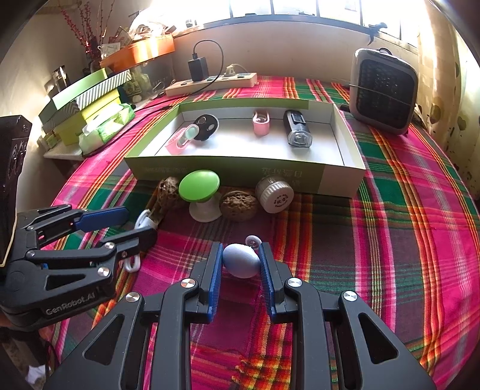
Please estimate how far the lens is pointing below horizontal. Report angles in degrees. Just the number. 48
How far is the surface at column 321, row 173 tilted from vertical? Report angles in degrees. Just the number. 1
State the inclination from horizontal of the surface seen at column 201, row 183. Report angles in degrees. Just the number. 2
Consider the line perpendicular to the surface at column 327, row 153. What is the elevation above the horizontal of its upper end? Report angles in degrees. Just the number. 89
